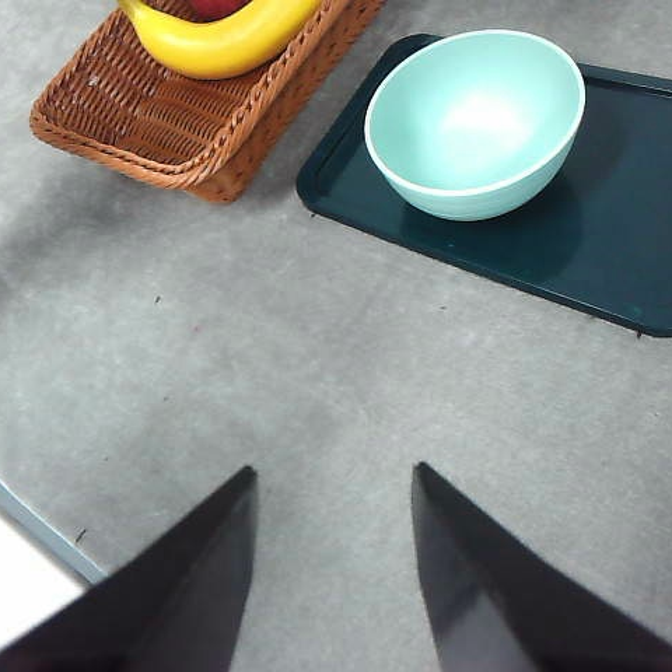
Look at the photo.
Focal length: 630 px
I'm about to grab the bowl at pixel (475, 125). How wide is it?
0.122 metres.

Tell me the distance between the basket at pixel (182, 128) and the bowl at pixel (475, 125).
0.234 metres.

